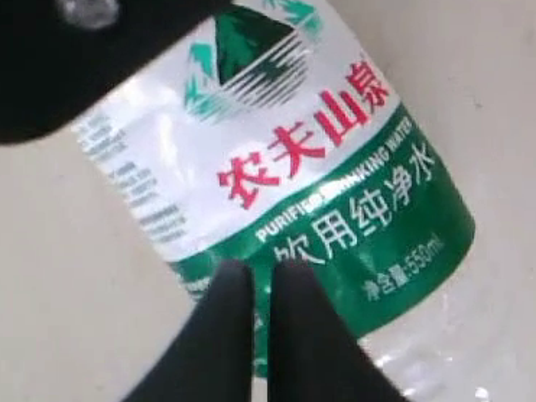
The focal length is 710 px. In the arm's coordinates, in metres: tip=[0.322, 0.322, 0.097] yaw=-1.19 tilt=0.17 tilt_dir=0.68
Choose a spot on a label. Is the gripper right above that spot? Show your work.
Label: pixel (262, 145)
Going straight down, the gripper lands at: (269, 214)
Offset right in the image: about -0.002 m
Offset up in the image: about 0.017 m
Image right, in the arm's axes = (cos(yaw), sin(yaw)) = (cos(-1.19), sin(-1.19)) = (0.372, -0.928)
Image up, in the arm's axes = (-sin(yaw), cos(yaw)) = (0.928, 0.372)
Move = offset right * image right + offset up * image up = -0.002 * (0.372, -0.928) + 0.017 * (0.928, 0.372) = (0.015, 0.008) m
Goal = tip + move = (0.322, 0.322) + (0.015, 0.008) = (0.337, 0.330) m
Distance to move = sqrt(0.015^2 + 0.008^2) = 0.017 m
Lined up (within 0.02 m)? 0.017 < 0.02, so yes
